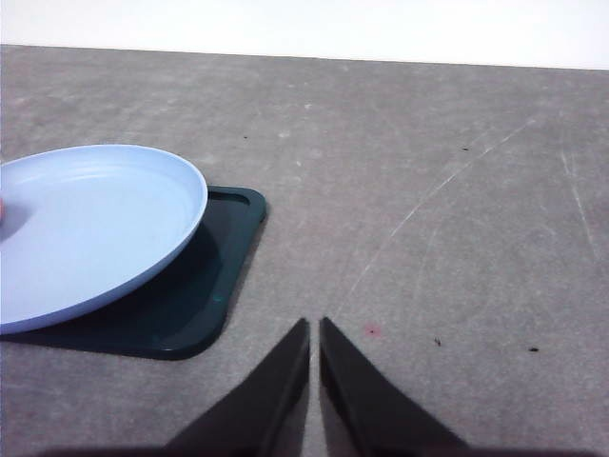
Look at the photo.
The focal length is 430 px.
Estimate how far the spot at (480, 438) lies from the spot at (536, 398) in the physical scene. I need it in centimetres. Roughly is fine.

About 4 centimetres, straight-line.

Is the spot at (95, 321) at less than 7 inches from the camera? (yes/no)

no

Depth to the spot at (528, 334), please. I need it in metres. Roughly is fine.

It's about 0.25 metres away.

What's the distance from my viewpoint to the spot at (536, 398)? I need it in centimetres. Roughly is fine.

Roughly 22 centimetres from the viewpoint.

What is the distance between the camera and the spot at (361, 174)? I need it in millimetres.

I'd estimate 395 millimetres.

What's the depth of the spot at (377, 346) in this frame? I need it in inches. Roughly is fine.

The spot at (377, 346) sits about 10 inches away.

